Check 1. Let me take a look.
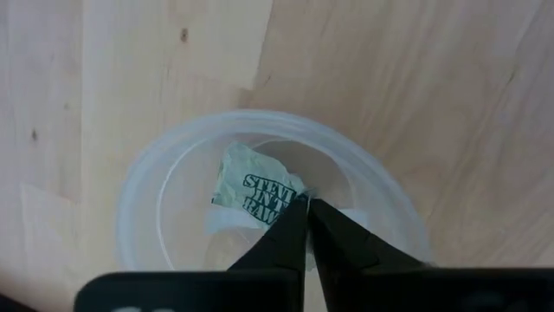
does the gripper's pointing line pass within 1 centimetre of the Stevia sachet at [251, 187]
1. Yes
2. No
2. No
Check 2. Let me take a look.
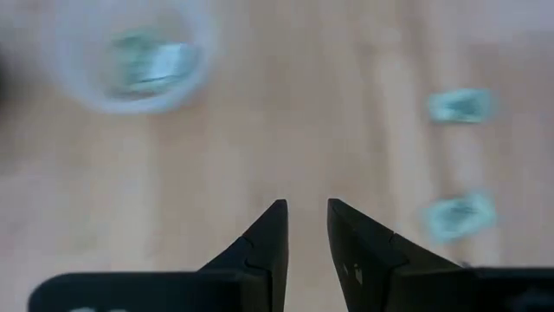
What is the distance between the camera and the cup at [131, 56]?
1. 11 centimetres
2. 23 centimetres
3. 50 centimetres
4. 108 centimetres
2. 23 centimetres
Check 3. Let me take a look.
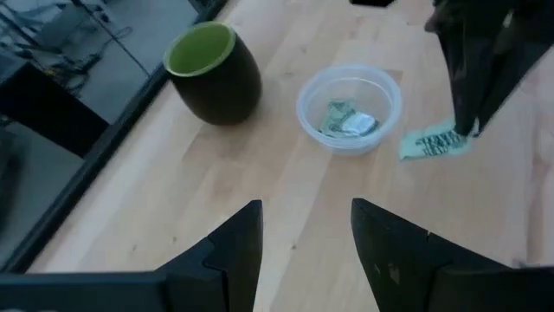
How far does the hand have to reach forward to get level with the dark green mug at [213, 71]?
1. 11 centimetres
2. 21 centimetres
2. 21 centimetres
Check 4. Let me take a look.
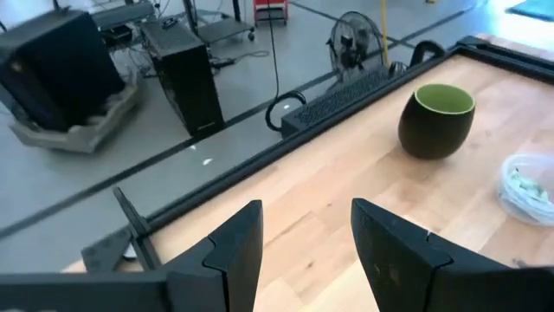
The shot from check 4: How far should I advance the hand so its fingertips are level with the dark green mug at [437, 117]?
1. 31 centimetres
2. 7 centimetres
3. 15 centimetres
1. 31 centimetres
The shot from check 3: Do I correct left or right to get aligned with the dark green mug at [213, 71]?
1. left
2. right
1. left
